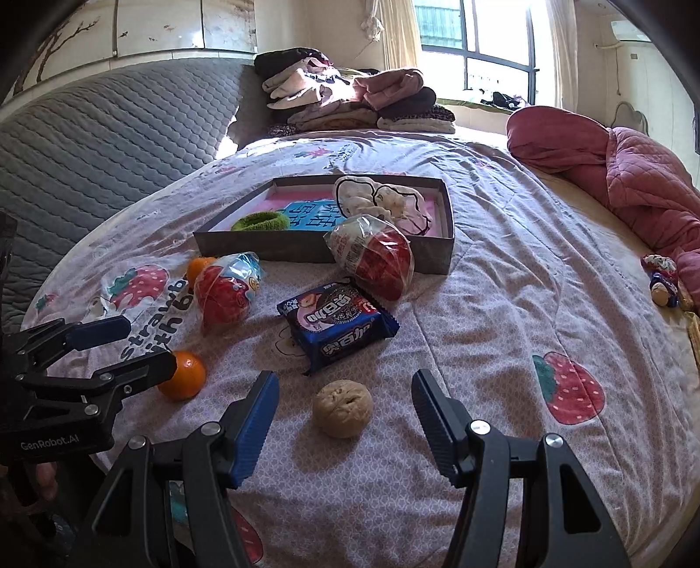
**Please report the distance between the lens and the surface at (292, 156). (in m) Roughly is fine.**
About 0.67m

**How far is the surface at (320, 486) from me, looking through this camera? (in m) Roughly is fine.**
About 0.12m

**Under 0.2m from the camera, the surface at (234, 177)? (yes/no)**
No

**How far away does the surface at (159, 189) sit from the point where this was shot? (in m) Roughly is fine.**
About 0.70m

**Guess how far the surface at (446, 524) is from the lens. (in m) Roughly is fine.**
About 0.09m

